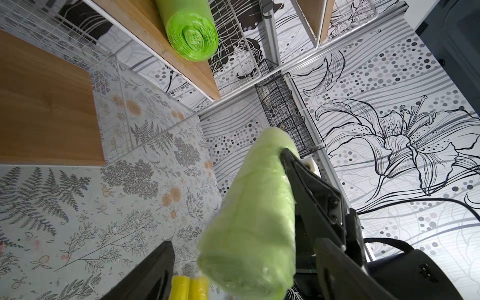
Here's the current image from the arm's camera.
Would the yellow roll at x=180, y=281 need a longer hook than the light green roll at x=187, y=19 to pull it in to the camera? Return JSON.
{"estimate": "yes"}
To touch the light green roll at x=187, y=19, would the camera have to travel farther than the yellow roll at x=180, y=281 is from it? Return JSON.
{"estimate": "no"}
